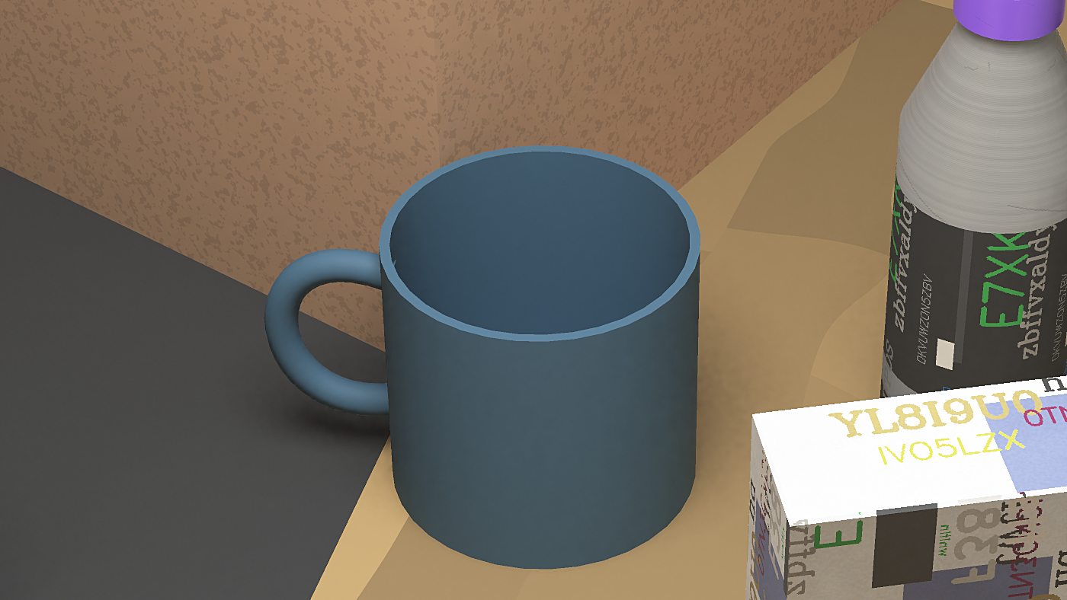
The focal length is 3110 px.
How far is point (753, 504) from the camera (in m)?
0.699
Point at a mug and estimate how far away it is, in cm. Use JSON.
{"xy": [525, 405], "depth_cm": 86.2}
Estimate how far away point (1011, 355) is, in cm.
88.4
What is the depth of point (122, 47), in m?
0.981
